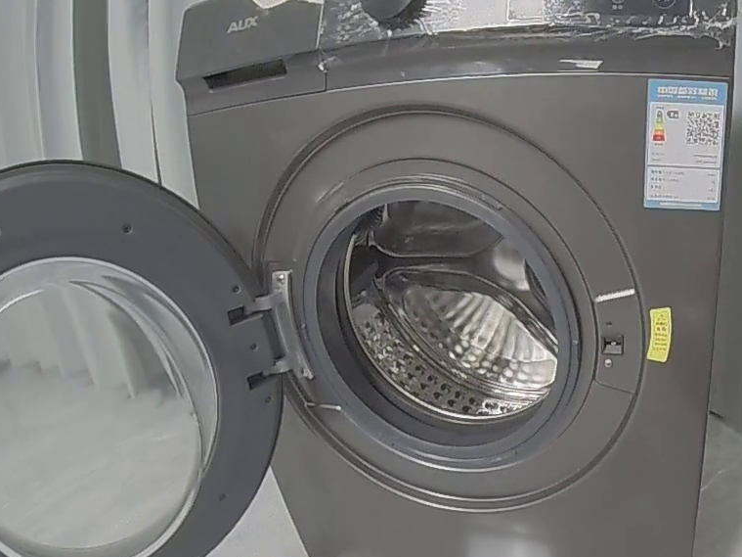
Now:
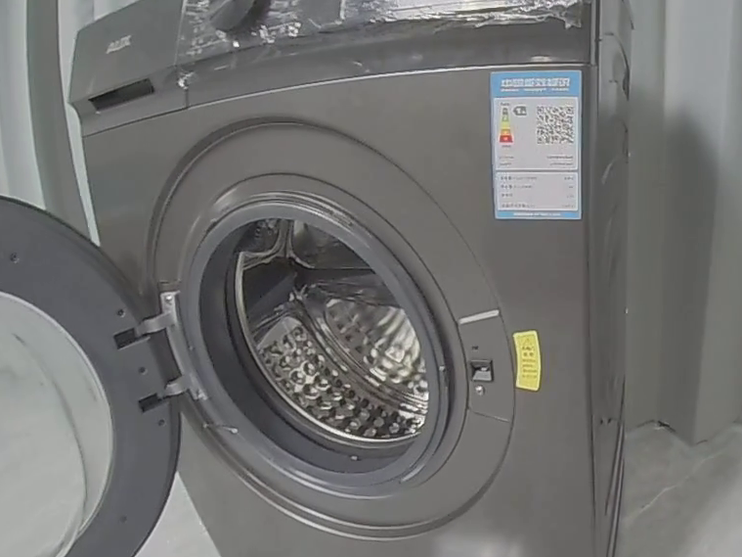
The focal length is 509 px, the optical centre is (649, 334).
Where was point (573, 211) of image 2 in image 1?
[713, 204]
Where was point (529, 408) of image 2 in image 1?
[655, 379]
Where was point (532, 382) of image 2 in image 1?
[661, 354]
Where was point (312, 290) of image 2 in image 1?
[393, 277]
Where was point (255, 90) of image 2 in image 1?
[406, 78]
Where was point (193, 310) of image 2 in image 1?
[310, 289]
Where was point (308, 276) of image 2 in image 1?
[390, 264]
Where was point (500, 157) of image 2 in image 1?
[652, 153]
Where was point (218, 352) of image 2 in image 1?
[326, 331]
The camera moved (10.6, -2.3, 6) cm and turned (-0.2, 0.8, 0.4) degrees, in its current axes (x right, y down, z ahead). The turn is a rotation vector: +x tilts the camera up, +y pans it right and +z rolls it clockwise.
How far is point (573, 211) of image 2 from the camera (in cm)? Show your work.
Same point in image 1: (713, 204)
Lens distortion: small
Without the rotation = (713, 204) rotated by (0.2, -0.8, -0.4) degrees = (705, 202)
Disparity in x = 705 - 573 = 132 px
Pixels from centre = 705 - 649 = 56 px
Depth = (focal length × move right - pixels from centre × move ahead) / disparity = (509 × 10.6 - 56 × 6) / 132 = (5395.4 - 336) / 132 = 5059.4 / 132 = 38.3 cm
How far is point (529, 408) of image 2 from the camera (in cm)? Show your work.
Same point in image 1: (655, 379)
Lens distortion: small
Without the rotation = (655, 379) rotated by (0.2, -0.8, -0.4) degrees = (648, 377)
Disparity in x = 648 - 529 = 119 px
Pixels from centre = 648 - 649 = -1 px
Depth = (focal length × move right - pixels from centre × move ahead) / disparity = (509 × 10.6 - (-1) × 6) / 119 = (5395.4 - (-6)) / 119 = 5401.4 / 119 = 45.4 cm
